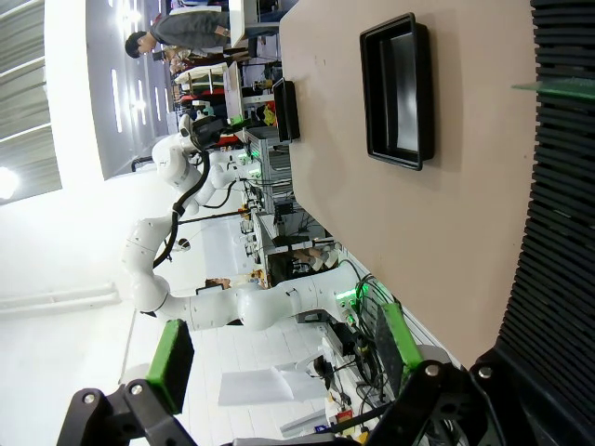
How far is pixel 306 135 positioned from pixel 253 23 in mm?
1259

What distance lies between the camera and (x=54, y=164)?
3299 mm

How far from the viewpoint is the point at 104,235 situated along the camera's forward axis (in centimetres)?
380.2

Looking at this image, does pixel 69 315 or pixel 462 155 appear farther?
pixel 69 315

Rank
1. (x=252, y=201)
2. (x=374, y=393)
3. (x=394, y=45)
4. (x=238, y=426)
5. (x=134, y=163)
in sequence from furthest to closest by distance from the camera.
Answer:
(x=134, y=163)
(x=252, y=201)
(x=238, y=426)
(x=374, y=393)
(x=394, y=45)

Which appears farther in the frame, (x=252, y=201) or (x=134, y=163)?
(x=134, y=163)

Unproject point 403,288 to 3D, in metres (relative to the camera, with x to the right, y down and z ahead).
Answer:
(0.170, 0.093, 0.519)

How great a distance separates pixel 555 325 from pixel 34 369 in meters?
4.49

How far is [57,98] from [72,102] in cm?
21.1

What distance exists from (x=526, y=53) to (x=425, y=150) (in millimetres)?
176

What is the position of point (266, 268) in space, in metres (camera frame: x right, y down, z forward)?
(-0.253, 0.307, 2.667)

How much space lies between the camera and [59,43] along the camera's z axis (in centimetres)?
275.3

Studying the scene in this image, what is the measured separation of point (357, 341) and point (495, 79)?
884 millimetres

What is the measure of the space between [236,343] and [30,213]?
3.12m

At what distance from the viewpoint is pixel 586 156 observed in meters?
0.18

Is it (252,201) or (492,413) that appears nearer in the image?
(492,413)

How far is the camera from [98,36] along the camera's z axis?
324.6cm

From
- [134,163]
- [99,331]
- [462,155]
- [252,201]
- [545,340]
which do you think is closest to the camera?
[545,340]

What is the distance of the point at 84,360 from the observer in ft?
10.23

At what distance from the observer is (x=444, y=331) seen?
1.386 feet

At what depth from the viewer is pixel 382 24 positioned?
0.37m

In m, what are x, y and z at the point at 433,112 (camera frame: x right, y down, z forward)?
(0.165, -0.143, 0.371)

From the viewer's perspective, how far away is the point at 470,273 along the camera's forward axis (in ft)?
1.18
